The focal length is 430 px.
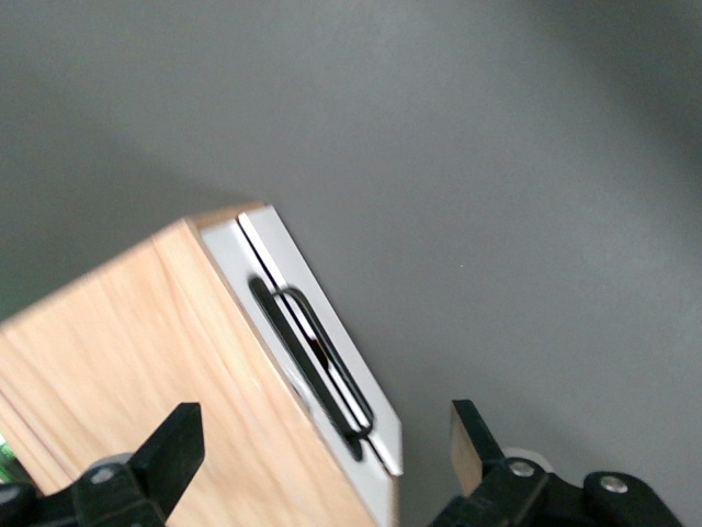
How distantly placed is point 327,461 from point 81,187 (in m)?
0.457

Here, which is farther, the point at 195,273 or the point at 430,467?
the point at 430,467

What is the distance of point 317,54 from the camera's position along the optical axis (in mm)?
481

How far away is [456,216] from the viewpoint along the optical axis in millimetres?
508

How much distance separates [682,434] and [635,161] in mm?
358

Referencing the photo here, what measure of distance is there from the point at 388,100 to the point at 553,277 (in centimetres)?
28.8

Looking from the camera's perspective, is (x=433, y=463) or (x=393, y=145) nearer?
(x=393, y=145)

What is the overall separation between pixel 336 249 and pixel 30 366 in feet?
1.060

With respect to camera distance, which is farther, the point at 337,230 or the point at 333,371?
the point at 337,230

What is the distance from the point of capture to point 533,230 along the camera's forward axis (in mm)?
504

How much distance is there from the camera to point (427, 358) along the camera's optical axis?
0.550 metres

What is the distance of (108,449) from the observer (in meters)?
0.374

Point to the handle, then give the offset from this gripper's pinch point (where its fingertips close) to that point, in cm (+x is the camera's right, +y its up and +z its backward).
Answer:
(318, 357), offset (-2.5, -2.6, -25.5)

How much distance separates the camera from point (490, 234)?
51.0cm

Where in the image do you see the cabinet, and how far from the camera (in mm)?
(132,362), 350 mm

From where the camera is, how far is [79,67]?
505 mm

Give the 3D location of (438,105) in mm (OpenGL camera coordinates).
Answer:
(95, 185, -483)

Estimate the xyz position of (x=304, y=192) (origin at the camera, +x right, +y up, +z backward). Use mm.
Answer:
(-61, 92, -516)

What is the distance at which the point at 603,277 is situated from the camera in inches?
20.07
